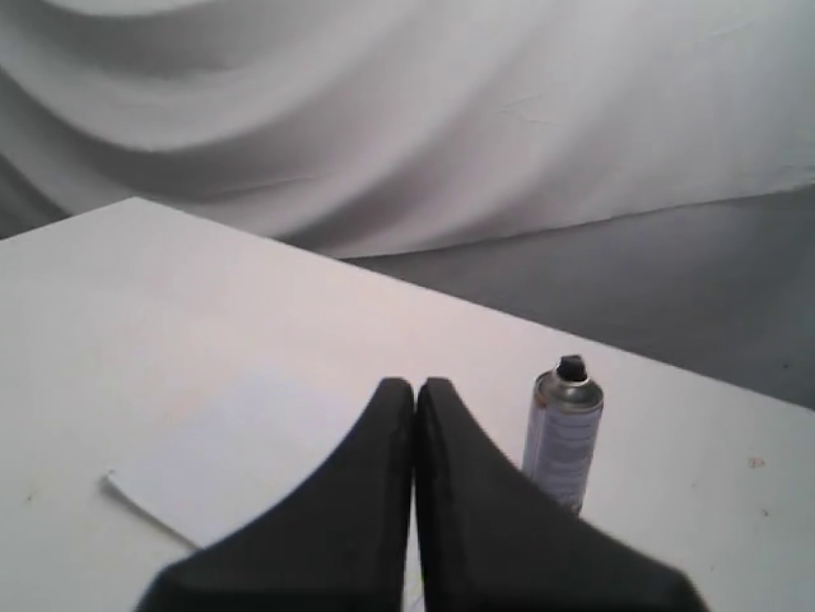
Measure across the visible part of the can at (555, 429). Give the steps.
Actual size ~ 5.6 cm
Endpoints: (528, 424), (594, 438)
Apparent size = sqrt((594 - 528)**2 + (438 - 424)**2) = 67 px
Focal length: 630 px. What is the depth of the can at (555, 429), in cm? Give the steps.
Depth = focal length * actual size / apparent size = 630 * 5.6 / 67 = 52.7 cm
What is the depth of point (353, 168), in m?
1.256
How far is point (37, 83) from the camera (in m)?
1.590
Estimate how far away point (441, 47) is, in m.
1.060
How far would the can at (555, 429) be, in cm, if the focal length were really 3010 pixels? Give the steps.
Depth = focal length * actual size / apparent size = 3010 * 5.6 / 67 = 251.6 cm
